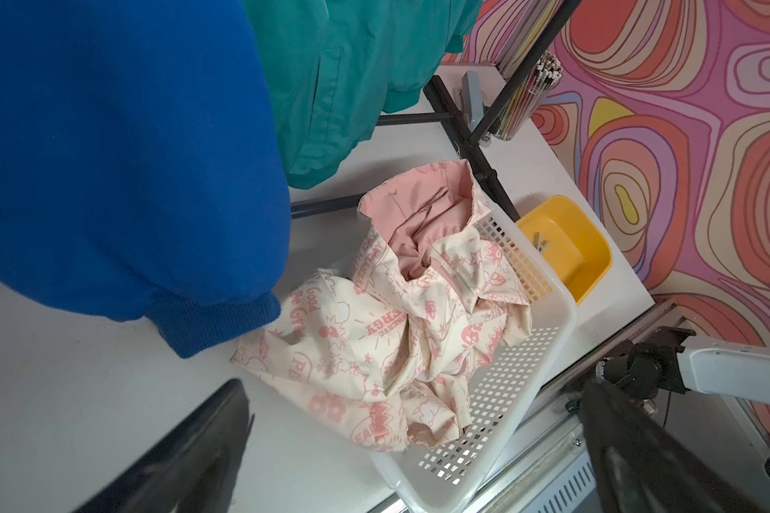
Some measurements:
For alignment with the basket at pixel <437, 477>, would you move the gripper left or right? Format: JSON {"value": "right"}
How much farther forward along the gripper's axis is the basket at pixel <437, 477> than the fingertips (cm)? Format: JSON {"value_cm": 13.4}
